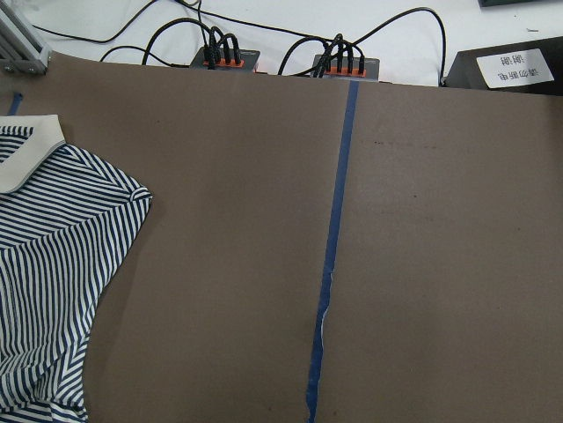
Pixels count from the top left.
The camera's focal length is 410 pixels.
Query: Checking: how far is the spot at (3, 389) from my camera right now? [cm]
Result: 36.1 centimeters
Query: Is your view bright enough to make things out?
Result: Yes, the lighting is fairly even and things are easy to make out.
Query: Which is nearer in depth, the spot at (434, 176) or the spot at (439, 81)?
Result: the spot at (434, 176)
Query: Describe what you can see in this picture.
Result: A striped garment with a pale collar lies at the left of a brown surface marked with a strip of blue tape, with black cables and small connector boxes along the top edge.
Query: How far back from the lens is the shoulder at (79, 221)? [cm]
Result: 43.0 centimeters
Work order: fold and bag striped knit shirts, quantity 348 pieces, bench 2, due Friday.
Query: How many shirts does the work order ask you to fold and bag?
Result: 348 pieces
